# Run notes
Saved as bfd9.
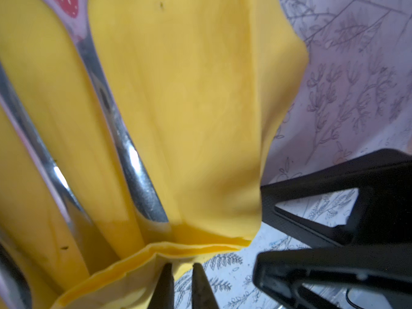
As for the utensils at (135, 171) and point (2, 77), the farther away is the utensils at (135, 171).
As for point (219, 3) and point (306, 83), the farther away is point (306, 83).
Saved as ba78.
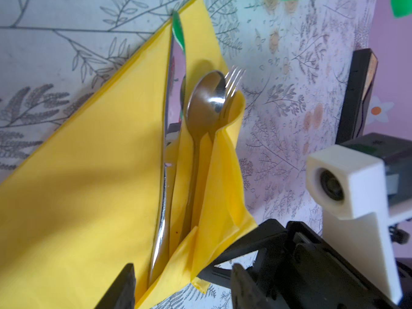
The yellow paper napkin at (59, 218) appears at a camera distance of 9.9 centimeters.
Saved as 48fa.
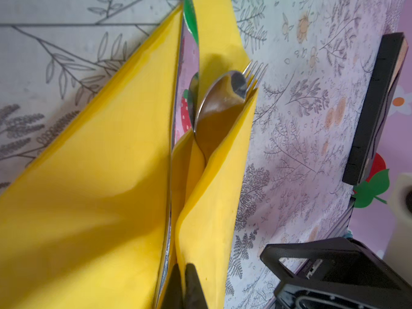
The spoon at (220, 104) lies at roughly 11.6 centimeters from the camera.
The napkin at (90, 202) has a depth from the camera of 8.2 centimeters.
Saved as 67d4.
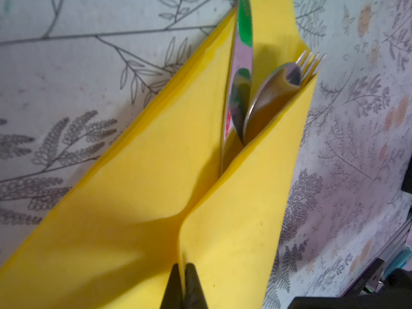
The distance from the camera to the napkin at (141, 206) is 8.1 centimeters.
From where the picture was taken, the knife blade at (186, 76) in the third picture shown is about 10.4 centimeters away.
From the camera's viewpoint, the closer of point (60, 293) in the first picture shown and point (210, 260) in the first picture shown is point (60, 293) in the first picture shown.
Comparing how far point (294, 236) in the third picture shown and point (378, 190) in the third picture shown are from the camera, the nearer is point (294, 236) in the third picture shown.
